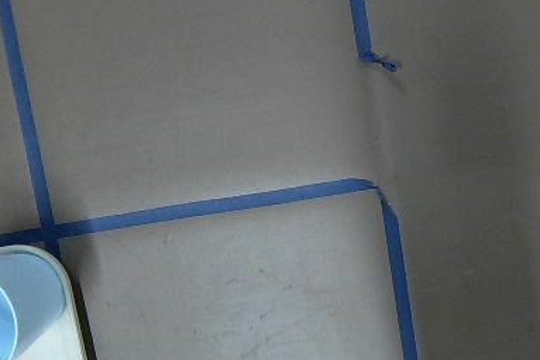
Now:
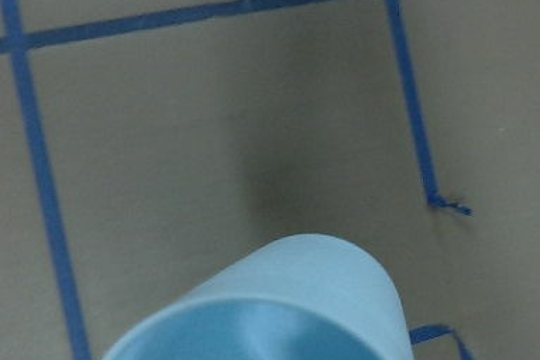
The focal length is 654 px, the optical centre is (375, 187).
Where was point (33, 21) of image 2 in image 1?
out of view
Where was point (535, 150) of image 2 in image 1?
[484, 9]
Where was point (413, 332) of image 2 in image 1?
[333, 183]
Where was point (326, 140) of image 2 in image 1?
out of view
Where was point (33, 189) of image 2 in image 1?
out of view
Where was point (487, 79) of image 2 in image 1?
out of view
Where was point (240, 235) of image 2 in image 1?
[170, 75]
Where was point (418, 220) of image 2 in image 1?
[346, 75]
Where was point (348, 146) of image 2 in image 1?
out of view
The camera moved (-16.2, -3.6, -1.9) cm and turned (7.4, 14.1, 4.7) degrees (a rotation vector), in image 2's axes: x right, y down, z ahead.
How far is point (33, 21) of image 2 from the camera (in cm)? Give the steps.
In image 1: out of view, so can't triangulate
Depth by eye ≈ 40.0 cm
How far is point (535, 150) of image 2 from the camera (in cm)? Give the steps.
In image 1: (484, 9)
Lens distortion: small
Corrected for the turn = (484, 9) rotated by (-7.4, -14.1, -4.7) degrees = (310, 97)
Shift in x = 310 - 535 = -225 px
Pixels from centre = 310 - 375 = -65 px
Depth = (focal length × move right - pixels from centre × move ahead) / shift = (654 × (-16.2) - (-65) × (-1.9)) / (-225) = (-10594.8 - 123.5) / (-225) = -10718.3 / (-225) = 47.6 cm
